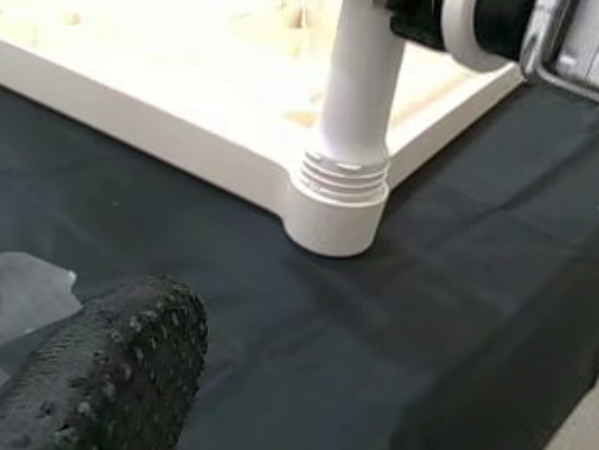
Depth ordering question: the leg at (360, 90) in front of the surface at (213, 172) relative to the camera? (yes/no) Yes.
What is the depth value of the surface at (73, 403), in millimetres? Approximately 68 millimetres.
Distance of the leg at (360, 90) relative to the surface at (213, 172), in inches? Approximately 4.4 inches.
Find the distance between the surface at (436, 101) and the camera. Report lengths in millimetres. Approximately 526 millimetres.
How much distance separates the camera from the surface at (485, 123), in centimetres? Approximately 57.0 centimetres.
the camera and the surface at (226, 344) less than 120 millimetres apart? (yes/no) No.
